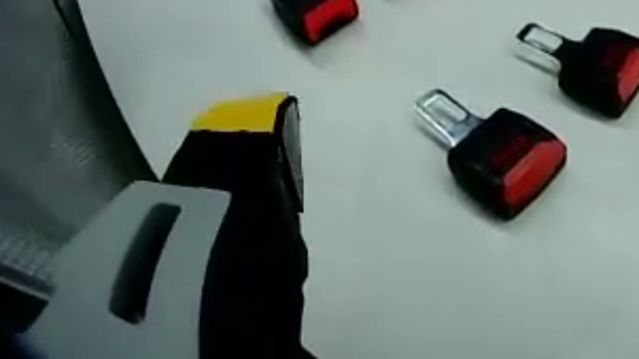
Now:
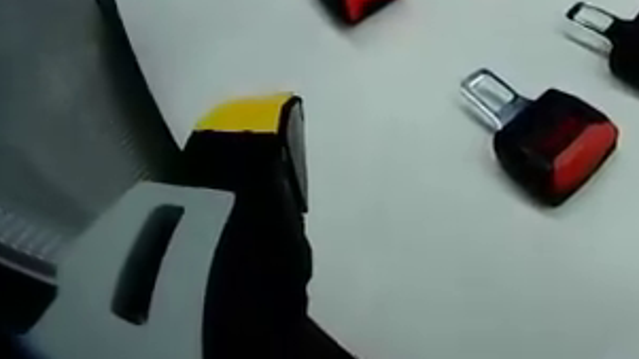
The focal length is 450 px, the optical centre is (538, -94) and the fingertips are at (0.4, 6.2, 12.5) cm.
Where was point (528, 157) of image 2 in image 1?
[480, 173]
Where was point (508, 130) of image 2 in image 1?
[461, 148]
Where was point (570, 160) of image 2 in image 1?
[520, 176]
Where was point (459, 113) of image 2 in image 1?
[414, 131]
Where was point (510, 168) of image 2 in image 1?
[464, 184]
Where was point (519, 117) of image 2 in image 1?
[471, 135]
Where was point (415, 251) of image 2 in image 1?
[377, 263]
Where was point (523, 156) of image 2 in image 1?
[476, 172]
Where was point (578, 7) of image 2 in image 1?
[529, 28]
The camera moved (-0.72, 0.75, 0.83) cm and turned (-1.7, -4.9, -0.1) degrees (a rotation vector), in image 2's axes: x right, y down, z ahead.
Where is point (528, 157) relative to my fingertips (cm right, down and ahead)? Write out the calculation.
Match in image 1: (480, 173)
Lens distortion: too large to triangulate
Depth ≈ 19.0 cm
Right of the camera ≈ -0.5 cm
Down from the camera ≈ 11.9 cm
Offset = (right, down, depth) - fingertips = (-0.5, 11.9, 19.0) - (0.4, 6.2, 12.5) = (-0.9, 5.7, 6.5) cm
Between the fingers? no
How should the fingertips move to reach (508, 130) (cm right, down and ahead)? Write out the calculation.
Match in image 1: (461, 148)
Lens distortion: too large to triangulate
Depth ≈ 20.4 cm
Right of the camera ≈ -1.5 cm
Down from the camera ≈ 11.1 cm
Offset = (right, down, depth) - fingertips = (-1.5, 11.1, 20.4) - (0.4, 6.2, 12.5) = (-1.9, 4.9, 7.9) cm
Between the fingers? no
